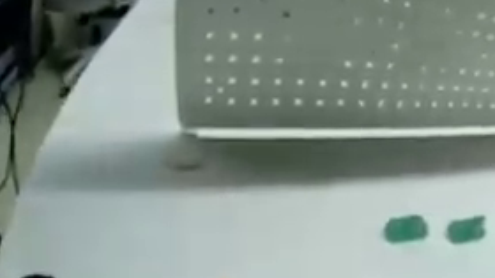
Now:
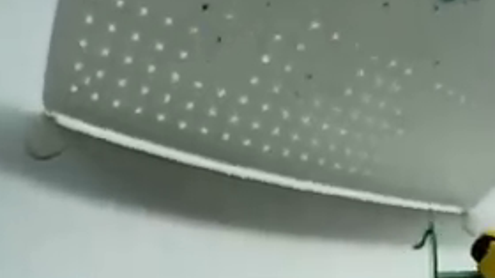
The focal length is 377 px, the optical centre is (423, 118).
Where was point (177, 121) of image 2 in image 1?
[314, 101]
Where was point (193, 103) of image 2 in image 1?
[325, 81]
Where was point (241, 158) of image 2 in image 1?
[375, 121]
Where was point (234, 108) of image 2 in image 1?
[359, 76]
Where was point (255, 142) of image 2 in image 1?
[385, 103]
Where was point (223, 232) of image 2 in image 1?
[377, 186]
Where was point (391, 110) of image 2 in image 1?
out of view
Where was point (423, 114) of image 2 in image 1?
out of view
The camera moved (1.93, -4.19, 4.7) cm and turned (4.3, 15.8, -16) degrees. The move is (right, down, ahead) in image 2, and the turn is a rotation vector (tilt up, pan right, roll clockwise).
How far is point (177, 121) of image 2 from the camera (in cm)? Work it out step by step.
In image 1: (314, 101)
Lens distortion: too large to triangulate
Depth ≈ 32.9 cm
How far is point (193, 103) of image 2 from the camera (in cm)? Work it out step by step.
In image 1: (325, 81)
Lens distortion: too large to triangulate
Depth ≈ 32.7 cm
